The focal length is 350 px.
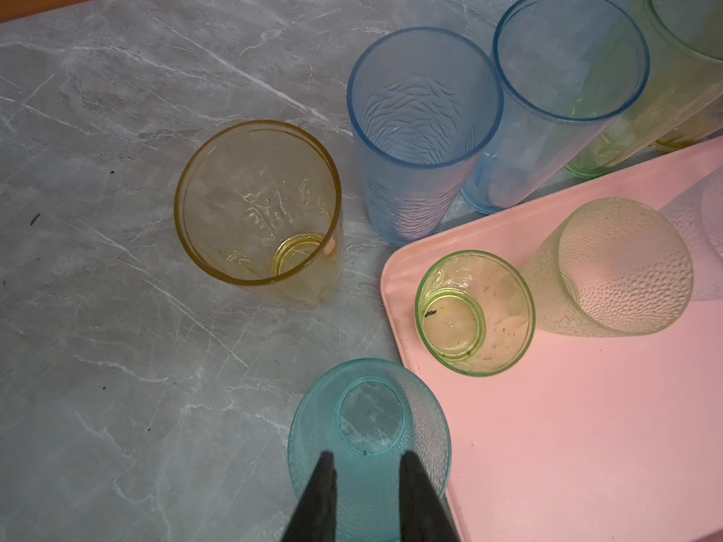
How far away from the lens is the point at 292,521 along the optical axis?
0.233ft

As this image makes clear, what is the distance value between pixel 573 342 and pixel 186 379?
12.47 inches

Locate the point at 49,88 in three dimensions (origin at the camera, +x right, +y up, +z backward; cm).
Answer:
(-31.8, 17.4, -36.8)

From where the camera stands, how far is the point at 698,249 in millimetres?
207

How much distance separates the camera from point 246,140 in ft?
0.631

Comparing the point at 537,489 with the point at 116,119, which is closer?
the point at 537,489

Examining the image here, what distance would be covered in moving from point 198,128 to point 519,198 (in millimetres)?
304

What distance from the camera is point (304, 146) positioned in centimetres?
19.2

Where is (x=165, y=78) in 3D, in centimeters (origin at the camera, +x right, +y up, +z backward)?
(-19.8, 18.3, -36.6)

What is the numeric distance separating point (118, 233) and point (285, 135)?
0.228 m

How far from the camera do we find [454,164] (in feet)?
0.571

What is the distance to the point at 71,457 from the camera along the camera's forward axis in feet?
0.926

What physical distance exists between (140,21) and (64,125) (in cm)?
13.1

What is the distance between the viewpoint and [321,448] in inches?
6.84

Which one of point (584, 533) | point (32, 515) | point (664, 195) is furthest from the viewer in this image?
point (664, 195)

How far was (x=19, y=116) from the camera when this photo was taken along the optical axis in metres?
0.362

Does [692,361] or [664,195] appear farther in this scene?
[664,195]

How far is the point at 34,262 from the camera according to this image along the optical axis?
1.061ft

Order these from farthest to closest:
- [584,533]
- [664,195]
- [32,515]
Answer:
[664,195] > [32,515] > [584,533]

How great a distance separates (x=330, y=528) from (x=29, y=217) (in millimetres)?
406

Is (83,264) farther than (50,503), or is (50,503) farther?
(83,264)

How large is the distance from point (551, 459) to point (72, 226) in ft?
1.471

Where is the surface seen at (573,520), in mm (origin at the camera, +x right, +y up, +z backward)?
(156, -171, -254)
